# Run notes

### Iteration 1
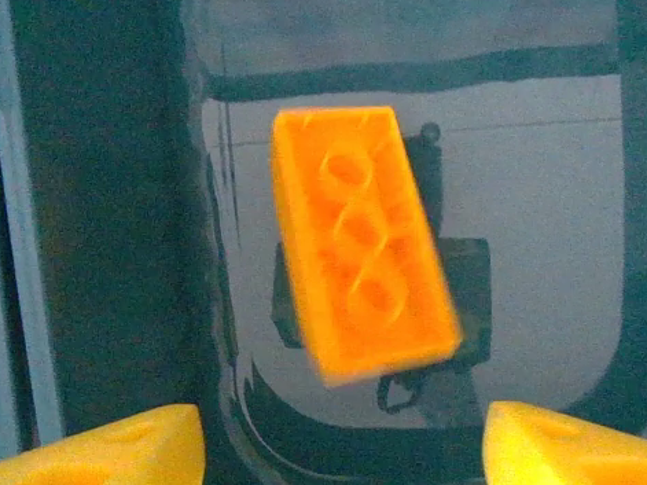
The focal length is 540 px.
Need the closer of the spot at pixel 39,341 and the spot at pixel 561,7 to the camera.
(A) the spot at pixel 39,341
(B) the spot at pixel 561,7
(A) the spot at pixel 39,341
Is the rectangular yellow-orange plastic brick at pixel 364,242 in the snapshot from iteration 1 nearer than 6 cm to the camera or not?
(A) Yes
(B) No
(B) No

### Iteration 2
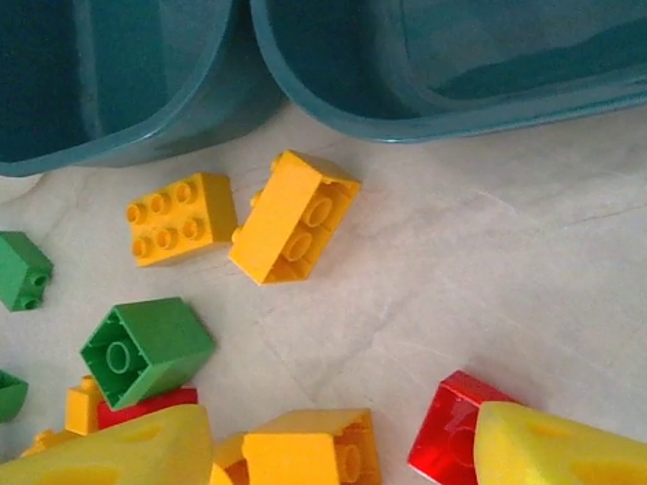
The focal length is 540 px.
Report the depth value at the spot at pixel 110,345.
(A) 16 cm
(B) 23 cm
(B) 23 cm

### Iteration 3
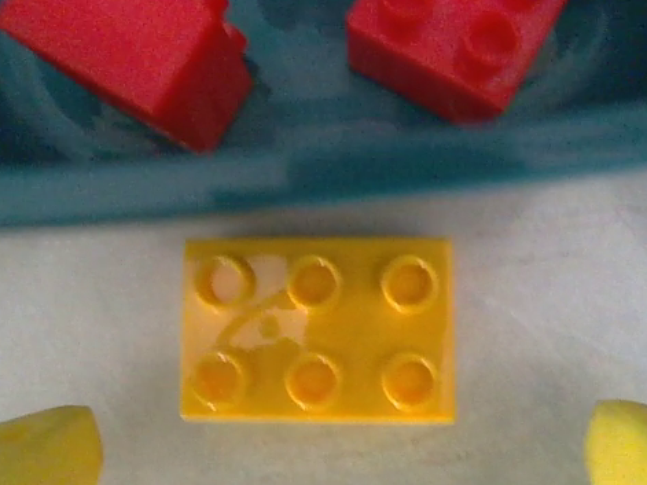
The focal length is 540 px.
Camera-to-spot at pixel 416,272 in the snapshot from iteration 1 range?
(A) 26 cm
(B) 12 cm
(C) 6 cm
(B) 12 cm
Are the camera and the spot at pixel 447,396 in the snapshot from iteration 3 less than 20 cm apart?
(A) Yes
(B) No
(A) Yes
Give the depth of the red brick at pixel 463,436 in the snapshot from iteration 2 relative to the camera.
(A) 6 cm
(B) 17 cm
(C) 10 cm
(B) 17 cm
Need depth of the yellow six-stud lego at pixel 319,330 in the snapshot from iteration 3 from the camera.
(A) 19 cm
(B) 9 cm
(B) 9 cm
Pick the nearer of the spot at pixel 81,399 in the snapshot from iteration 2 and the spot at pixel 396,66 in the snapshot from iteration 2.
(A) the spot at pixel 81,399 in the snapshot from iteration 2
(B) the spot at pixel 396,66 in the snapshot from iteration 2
(B) the spot at pixel 396,66 in the snapshot from iteration 2
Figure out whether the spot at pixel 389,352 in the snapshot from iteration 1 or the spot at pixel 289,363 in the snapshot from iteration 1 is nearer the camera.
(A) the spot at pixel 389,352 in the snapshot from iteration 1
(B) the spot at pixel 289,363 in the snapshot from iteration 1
(A) the spot at pixel 389,352 in the snapshot from iteration 1
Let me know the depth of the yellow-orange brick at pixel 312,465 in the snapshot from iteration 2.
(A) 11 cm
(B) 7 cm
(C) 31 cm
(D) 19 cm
(D) 19 cm
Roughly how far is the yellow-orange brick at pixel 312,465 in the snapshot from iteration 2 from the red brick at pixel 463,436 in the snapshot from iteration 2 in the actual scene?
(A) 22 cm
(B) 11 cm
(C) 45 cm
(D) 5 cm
(D) 5 cm
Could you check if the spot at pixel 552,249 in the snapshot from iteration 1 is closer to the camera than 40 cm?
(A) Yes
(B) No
(A) Yes
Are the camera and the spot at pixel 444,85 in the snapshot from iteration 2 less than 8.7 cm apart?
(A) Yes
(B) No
(B) No
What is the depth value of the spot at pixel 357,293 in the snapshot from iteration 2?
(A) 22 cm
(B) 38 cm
(A) 22 cm
